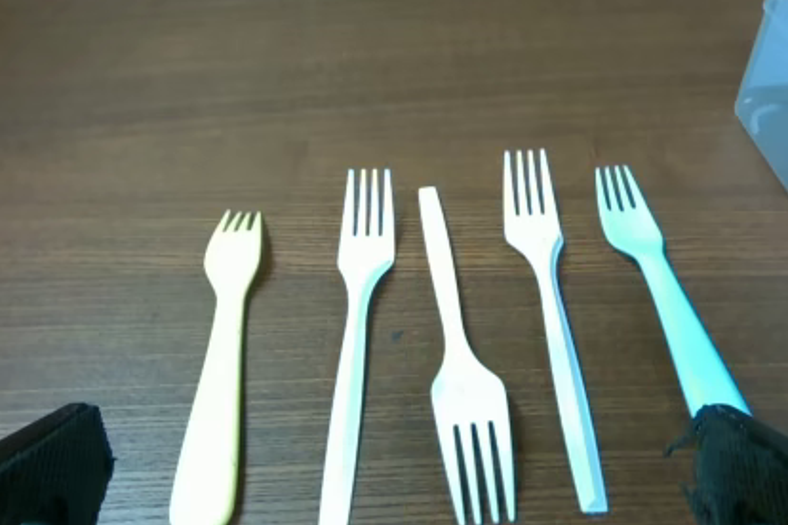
In this wrist-cam shot, is the white fork located at (531,217) right of the fingers? Write 1 for yes and 0 for no.
1
With respect to the gripper, is the pale utensil handle located at (705,379) located on the left or on the right?
right
How far must I push the gripper forward so the fingertips line up with the white fork located at (531,217) (millimeters)? Just the number.
203
